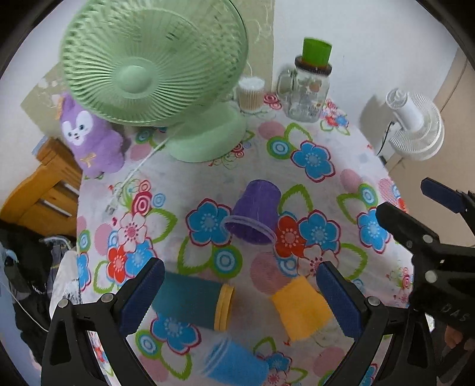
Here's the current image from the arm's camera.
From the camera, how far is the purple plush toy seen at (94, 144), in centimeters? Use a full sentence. The depth of the purple plush toy seen at (94, 144) is 26.1 cm.
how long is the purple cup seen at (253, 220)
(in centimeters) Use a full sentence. In real life, the purple cup seen at (253, 220) is about 8.9 cm long.
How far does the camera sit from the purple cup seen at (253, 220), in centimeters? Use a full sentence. Judging by eye, the purple cup seen at (253, 220) is 20.5 cm from the camera.
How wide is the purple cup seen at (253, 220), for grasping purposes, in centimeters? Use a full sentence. To fit around the purple cup seen at (253, 220), the fingers should spread 5.9 cm.
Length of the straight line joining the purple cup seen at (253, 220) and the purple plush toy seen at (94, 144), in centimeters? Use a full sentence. Going straight from the purple cup seen at (253, 220) to the purple plush toy seen at (94, 144) covers 33.7 cm.
